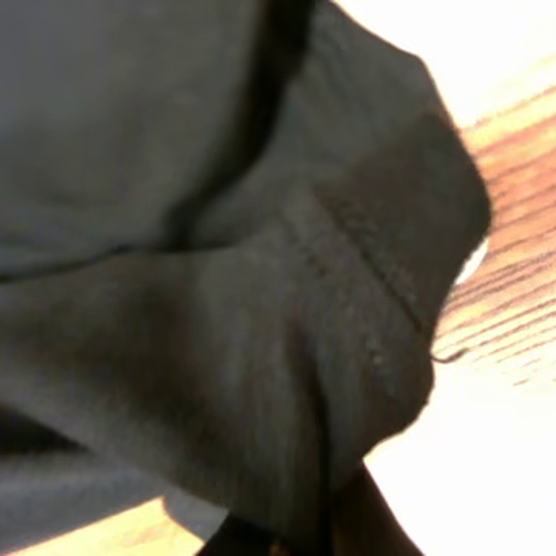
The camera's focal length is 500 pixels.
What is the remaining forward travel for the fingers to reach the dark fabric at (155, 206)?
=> 0.118 metres or so.
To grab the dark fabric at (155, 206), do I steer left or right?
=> Left!
